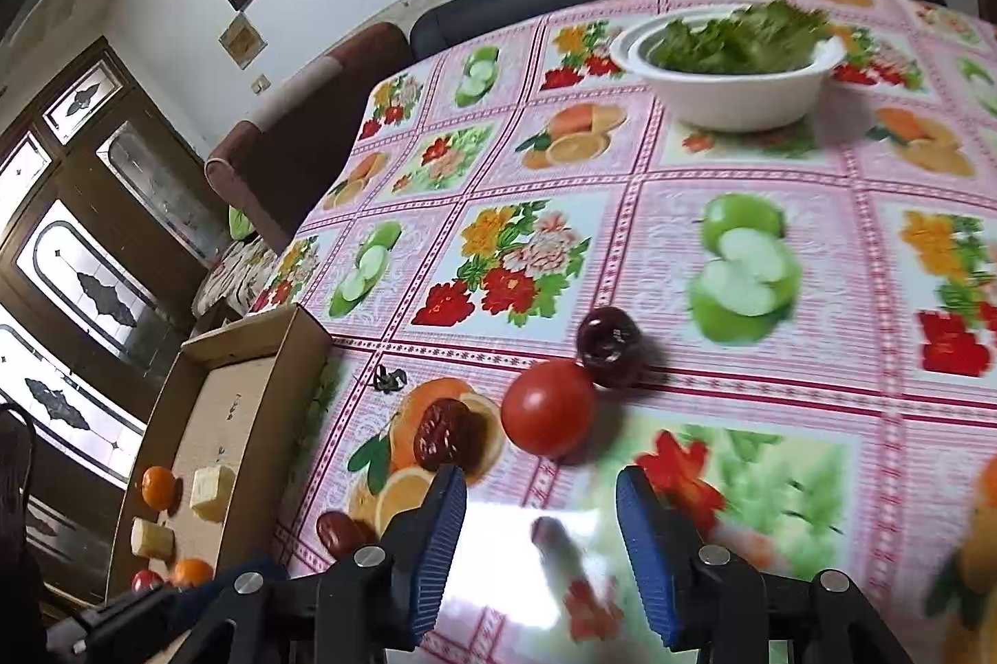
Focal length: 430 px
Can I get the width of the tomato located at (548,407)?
3.1 cm
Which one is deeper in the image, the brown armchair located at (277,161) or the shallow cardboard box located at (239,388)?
the brown armchair
